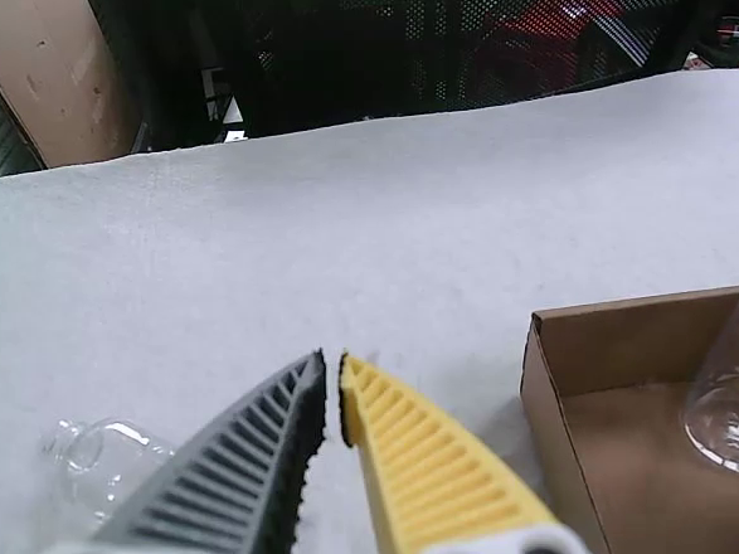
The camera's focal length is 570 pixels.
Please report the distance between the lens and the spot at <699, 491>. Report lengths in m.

0.214 meters

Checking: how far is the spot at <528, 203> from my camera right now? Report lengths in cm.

35.7 centimeters

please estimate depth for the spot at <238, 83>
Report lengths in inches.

23.0 inches

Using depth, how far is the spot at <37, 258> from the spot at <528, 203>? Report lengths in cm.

31.6 centimeters

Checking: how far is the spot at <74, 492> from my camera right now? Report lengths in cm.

24.1 centimeters

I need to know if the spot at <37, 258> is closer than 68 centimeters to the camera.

yep

